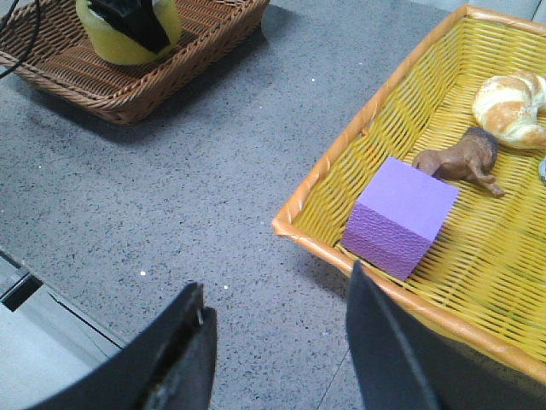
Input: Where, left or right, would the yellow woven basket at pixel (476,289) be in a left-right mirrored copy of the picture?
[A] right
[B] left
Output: B
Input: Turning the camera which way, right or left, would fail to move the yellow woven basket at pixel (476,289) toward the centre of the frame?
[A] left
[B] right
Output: A
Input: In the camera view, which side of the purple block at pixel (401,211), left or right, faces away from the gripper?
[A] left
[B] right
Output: B
